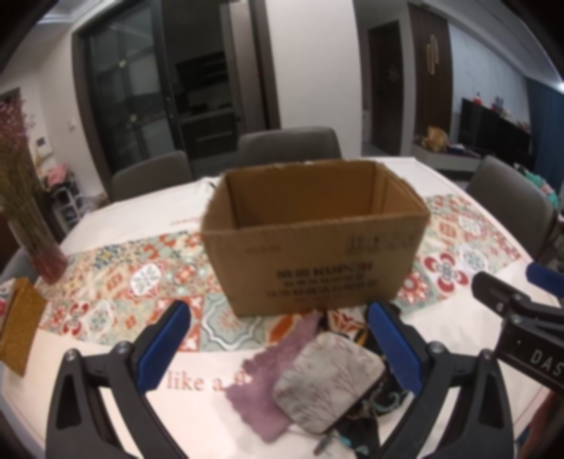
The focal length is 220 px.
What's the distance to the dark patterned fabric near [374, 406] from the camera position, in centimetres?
14.0
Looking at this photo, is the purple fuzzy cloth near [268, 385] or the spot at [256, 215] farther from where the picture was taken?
spot at [256, 215]
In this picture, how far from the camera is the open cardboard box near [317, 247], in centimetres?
19.9
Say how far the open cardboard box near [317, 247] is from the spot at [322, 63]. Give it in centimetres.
145.9
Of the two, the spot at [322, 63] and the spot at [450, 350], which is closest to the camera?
spot at [450, 350]
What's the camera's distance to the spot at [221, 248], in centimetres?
19.9
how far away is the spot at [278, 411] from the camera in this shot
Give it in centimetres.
17.6
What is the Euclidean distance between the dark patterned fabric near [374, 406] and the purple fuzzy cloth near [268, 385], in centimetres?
11.6
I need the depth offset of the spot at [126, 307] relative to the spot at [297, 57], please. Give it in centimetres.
-70.8
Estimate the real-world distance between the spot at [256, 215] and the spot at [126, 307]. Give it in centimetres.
29.2
